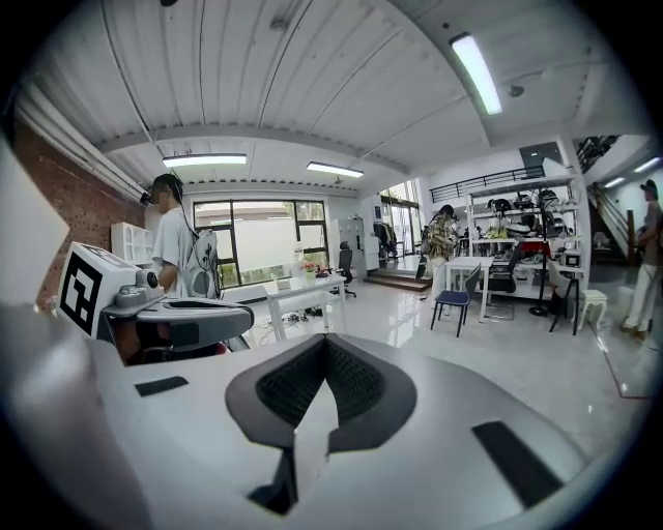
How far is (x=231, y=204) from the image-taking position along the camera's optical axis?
3.50 meters

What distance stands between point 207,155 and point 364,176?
355.1 cm

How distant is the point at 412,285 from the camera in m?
3.28

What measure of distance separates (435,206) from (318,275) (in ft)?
14.98

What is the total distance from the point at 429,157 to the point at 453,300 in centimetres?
316.6

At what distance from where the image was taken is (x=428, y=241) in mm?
2145

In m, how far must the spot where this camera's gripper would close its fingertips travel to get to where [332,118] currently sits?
2.58

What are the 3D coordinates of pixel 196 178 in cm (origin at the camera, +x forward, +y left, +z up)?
(253.7, 282.4, 174.1)

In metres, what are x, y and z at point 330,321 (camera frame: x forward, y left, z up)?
(2.339, -0.040, -0.960)

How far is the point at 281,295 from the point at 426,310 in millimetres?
2241

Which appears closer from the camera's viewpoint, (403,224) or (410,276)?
(410,276)

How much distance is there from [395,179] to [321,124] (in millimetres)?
2662

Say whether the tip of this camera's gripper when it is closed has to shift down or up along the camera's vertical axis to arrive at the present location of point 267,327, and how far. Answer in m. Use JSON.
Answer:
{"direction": "down", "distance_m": 1.022}

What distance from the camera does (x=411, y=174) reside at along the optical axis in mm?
3331

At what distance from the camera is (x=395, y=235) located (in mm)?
5158

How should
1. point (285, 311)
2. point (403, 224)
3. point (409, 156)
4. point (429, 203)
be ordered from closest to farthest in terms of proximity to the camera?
point (285, 311) → point (409, 156) → point (429, 203) → point (403, 224)

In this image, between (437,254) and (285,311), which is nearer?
(285,311)

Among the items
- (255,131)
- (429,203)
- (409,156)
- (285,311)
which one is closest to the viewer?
(285,311)

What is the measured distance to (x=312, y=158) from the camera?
2.82 metres

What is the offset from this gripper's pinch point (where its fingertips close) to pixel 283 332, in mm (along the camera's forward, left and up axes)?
(1265, 418, -638)

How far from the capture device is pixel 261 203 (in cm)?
388.7

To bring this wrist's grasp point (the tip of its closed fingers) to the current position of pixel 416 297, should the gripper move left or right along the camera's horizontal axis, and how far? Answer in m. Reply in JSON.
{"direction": "right", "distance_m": 1.745}

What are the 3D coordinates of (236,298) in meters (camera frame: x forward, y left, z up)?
(3.439, 2.226, -0.947)

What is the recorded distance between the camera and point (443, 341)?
139.6cm

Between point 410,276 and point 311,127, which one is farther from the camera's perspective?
point 410,276

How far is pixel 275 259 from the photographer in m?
4.12

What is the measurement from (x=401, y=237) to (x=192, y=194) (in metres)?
6.13
